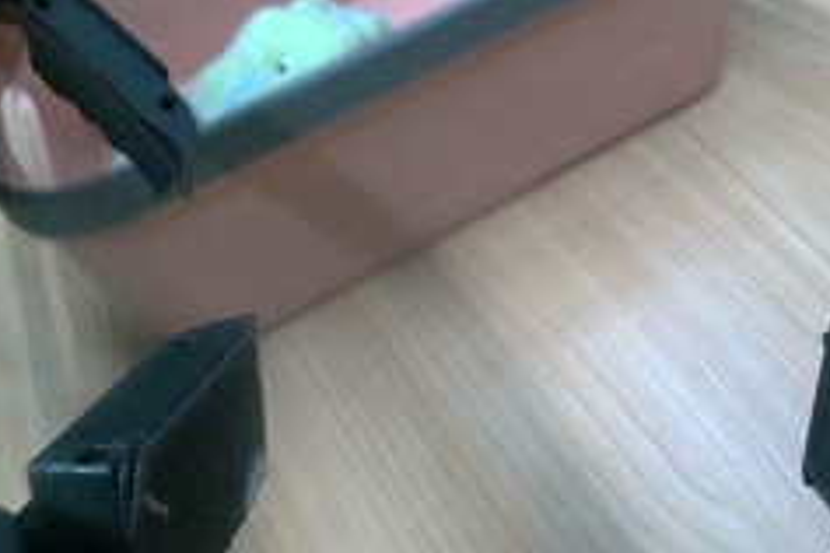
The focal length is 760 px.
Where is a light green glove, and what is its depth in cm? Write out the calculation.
Location: (295, 36)
Edge pixels: (198, 82), (352, 8)
Apparent size = sqrt((352 - 198)^2 + (82 - 8)^2) = 171 px
Actual size: about 6.6 cm
Distance = focal length * actual size / apparent size = 760 * 6.6 / 171 = 29.3 cm
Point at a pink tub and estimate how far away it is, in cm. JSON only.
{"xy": [558, 8], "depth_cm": 22.8}
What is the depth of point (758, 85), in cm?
29.8
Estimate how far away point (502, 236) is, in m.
0.279
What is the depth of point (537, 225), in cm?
27.8
